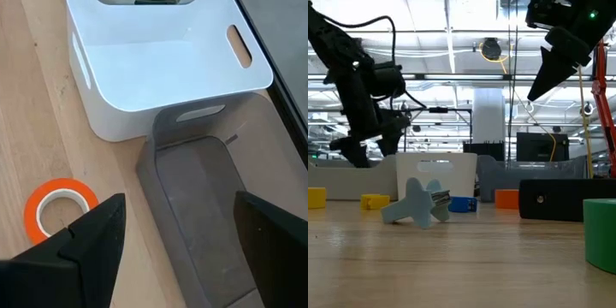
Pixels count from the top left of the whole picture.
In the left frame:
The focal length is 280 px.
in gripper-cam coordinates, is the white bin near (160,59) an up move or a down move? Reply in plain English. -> Up, in the camera frame.
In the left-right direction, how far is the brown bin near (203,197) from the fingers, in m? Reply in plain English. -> Maybe 0.046m right.
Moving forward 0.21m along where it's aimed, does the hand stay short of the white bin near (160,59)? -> yes
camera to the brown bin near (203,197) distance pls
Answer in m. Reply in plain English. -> Roughly 0.308m.
